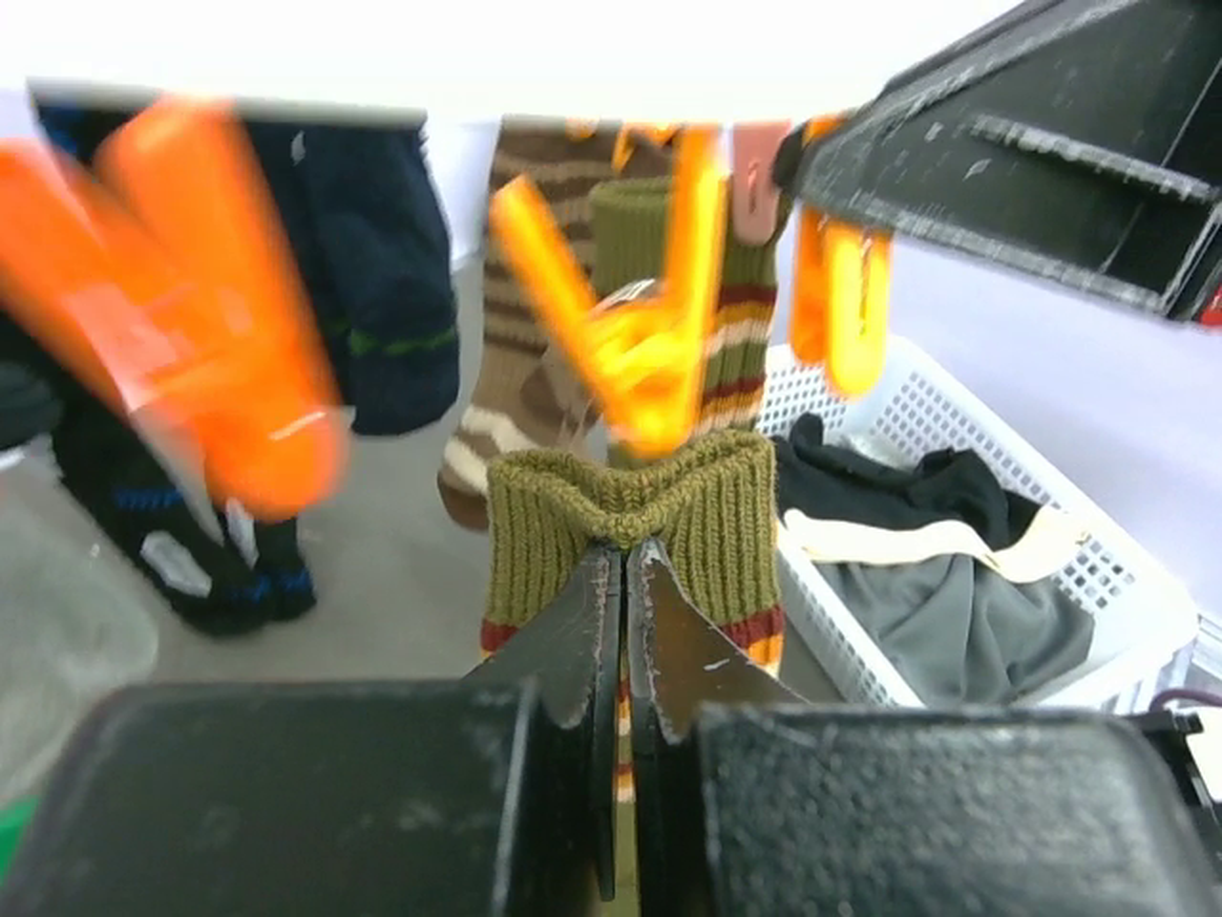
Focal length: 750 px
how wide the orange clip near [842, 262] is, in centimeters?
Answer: 2.0 cm
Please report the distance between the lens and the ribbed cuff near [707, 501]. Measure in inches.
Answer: 5.7 in
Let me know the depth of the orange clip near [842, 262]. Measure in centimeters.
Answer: 15.7 cm
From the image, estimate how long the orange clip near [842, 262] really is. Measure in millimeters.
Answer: 35 mm
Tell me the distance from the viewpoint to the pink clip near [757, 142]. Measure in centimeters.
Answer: 16.9 cm
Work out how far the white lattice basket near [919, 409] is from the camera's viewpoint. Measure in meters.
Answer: 0.680 m
